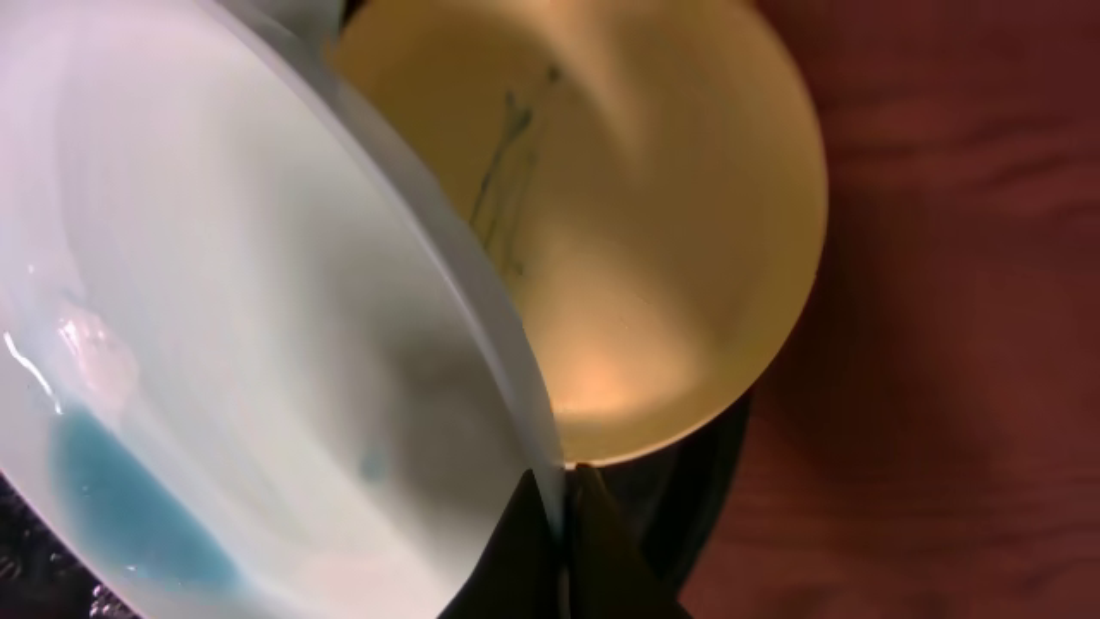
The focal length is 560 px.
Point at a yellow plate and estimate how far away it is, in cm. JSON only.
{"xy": [671, 224], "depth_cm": 20.7}
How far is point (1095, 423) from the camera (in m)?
0.27
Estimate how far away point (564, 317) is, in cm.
20.9
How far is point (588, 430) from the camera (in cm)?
20.3
